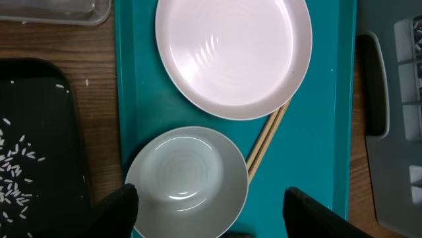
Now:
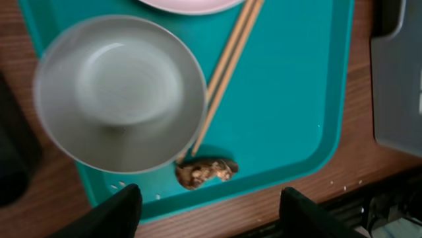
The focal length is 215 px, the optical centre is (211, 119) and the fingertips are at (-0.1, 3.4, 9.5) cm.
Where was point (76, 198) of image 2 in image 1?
out of view
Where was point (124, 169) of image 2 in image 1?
out of view
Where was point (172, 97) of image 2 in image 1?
[212, 179]
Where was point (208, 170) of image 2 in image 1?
out of view
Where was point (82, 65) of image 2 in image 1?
[150, 153]
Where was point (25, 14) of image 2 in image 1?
[119, 113]
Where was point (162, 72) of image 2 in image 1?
[208, 159]
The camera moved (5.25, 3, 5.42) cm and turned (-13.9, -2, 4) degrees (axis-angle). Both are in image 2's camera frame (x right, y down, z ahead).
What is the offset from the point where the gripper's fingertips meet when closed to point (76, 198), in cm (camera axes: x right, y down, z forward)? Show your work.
Same point in image 1: out of view, so can't triangulate
Depth by eye ≈ 22.0 cm
Right of the camera ≈ -14.1 cm
Down from the camera ≈ 8.2 cm
Offset = (right, down, depth) - fingertips = (-14.1, 8.2, 22.0) - (-0.1, 3.4, 9.5) = (-14.0, 4.8, 12.5) cm
Between the fingers? no
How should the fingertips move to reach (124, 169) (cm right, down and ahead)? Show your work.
Same point in image 1: out of view, so can't triangulate
Depth by eye ≈ 18.0 cm
Right of the camera = (x - centre x) × depth / focal length = (124 - 211) × 18.0 / 215 = -7.3 cm
Down from the camera = (y - centre y) × depth / focal length = (169 - 119) × 18.0 / 215 = 4.2 cm
Offset = (right, down, depth) - fingertips = (-7.3, 4.2, 18.0) - (-0.1, 3.4, 9.5) = (-7.2, 0.8, 8.5) cm
Between the fingers? no
